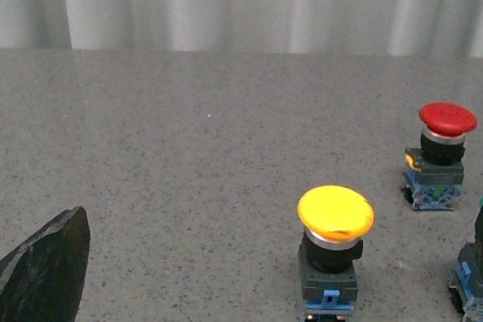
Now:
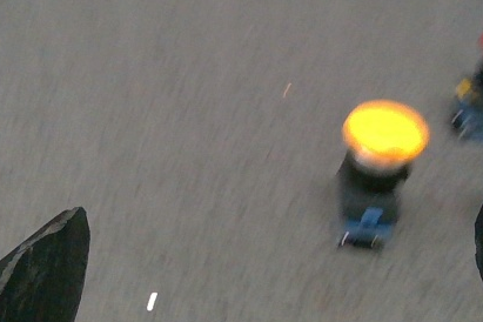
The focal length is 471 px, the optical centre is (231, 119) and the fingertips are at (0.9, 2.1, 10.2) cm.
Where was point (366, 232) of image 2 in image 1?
[327, 313]
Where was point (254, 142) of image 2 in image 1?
[217, 228]
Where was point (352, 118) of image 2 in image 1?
[304, 203]
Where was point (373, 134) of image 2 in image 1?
[323, 218]
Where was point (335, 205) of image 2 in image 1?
[297, 287]
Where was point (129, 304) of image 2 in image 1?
out of view
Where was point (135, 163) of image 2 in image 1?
[102, 257]
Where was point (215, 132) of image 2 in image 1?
[180, 219]
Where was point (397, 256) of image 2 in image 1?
out of view
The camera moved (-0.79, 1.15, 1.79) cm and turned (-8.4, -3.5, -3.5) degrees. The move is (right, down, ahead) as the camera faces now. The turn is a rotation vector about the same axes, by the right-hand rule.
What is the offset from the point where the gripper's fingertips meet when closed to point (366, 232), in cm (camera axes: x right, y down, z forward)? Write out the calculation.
Match in image 1: (327, 313)
Lens distortion: small
Without the rotation = (327, 313) rotated by (8.4, 3.5, 3.5) degrees = (342, 244)
Disparity in x = 342 - 366 = -24 px
Pixels from centre = 342 - 231 = 111 px
Depth = (focal length · move right - pixels from centre · move ahead) / disparity = (471 · (-0.79) - 111 · 1.79) / (-24) = (-372.09 - 198.69) / (-24) = -570.78 / (-24) = 23.8 cm
Right of the camera = (x - centre x) · depth / focal length = (366 - 231) · 23.8 / 471 = 6.8 cm
Down from the camera = (y - centre y) · depth / focal length = (232 - 119) · 23.8 / 471 = 5.7 cm
Offset = (right, down, depth) - fingertips = (6.8, 5.7, 23.8) - (0.9, 2.1, 10.2) = (5.9, 3.6, 13.6) cm
Is that point where the fingertips would close? no
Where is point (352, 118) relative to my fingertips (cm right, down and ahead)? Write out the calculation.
Match in image 1: (304, 203)
Lens distortion: small
Without the rotation = (304, 203) rotated by (8.4, 3.5, 3.5) degrees = (329, 139)
Disparity in x = 329 - 352 = -23 px
Pixels from centre = 329 - 231 = 98 px
Depth = (focal length · move right - pixels from centre · move ahead) / disparity = (471 · (-0.79) - 98 · 1.79) / (-23) = (-372.09 - 175.42) / (-23) = -547.51 / (-23) = 23.8 cm
Right of the camera = (x - centre x) · depth / focal length = (352 - 231) · 23.8 / 471 = 6.1 cm
Down from the camera = (y - centre y) · depth / focal length = (118 - 119) · 23.8 / 471 = -0.1 cm
Offset = (right, down, depth) - fingertips = (6.1, -0.1, 23.8) - (0.9, 2.1, 10.2) = (5.2, -2.2, 13.6) cm
Is that point where the fingertips would close? no
